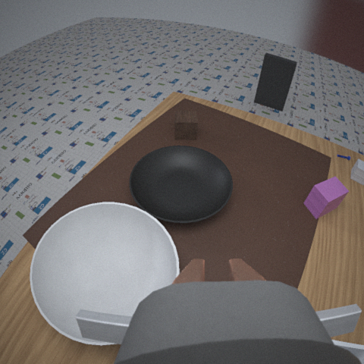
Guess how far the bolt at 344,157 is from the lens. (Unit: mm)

It's 529mm away.

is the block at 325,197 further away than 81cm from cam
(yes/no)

no

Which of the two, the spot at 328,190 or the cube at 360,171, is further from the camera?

The more distant is the cube at 360,171.

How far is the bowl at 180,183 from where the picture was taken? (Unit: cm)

Depth: 45.2cm.

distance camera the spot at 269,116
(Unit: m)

Its depth is about 1.939m.

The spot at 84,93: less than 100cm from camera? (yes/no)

no

